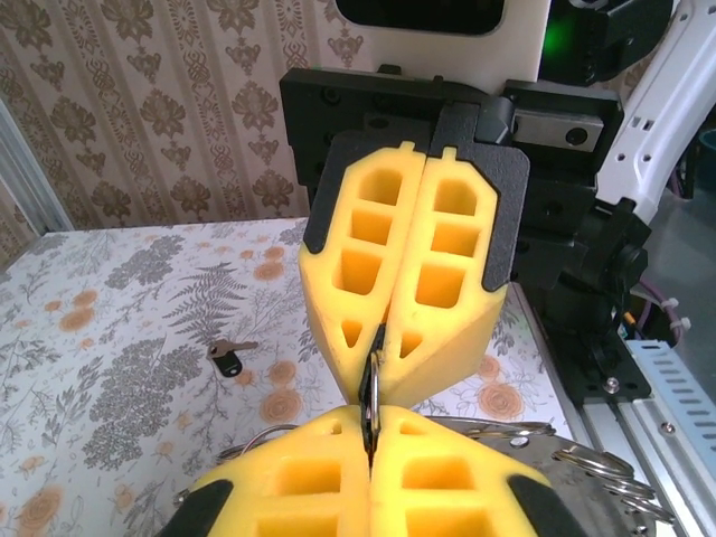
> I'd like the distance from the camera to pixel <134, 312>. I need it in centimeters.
About 53.2 cm.
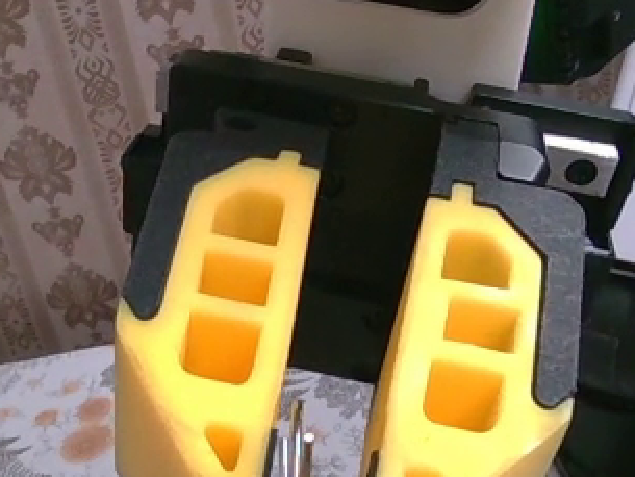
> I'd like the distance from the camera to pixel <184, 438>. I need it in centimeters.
About 10.6 cm.
